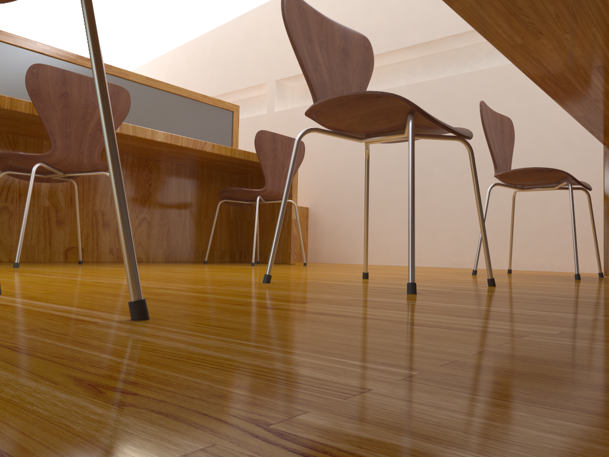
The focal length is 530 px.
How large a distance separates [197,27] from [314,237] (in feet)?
8.60

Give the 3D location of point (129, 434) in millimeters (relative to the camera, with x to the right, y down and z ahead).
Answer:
(-65, 77, 197)

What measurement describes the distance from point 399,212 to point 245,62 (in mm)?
2023

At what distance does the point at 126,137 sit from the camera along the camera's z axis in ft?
7.61

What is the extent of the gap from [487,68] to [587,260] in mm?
1259

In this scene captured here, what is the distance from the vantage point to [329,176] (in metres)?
3.89

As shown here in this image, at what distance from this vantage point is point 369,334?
46 centimetres

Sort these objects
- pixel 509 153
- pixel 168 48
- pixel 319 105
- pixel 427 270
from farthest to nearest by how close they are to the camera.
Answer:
pixel 168 48 > pixel 427 270 > pixel 509 153 > pixel 319 105

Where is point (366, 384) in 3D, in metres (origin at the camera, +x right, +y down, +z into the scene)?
(0.03, 0.08, 0.28)

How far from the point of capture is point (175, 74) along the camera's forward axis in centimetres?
514

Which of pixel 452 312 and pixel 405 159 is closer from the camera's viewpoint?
pixel 452 312

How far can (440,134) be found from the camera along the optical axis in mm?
1288

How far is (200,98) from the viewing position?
10.5 feet

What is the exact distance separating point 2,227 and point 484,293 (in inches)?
82.4

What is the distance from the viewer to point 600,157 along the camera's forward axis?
2.77 m

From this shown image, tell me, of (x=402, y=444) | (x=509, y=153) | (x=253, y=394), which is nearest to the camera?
(x=402, y=444)

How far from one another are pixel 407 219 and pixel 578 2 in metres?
2.50

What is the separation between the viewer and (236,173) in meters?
3.30

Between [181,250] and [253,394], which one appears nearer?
[253,394]

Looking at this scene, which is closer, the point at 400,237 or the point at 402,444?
the point at 402,444

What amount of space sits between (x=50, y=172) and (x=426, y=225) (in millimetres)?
2232

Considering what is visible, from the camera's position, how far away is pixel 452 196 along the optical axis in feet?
10.8

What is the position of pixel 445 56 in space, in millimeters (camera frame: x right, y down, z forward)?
(962, -1169, 3592)
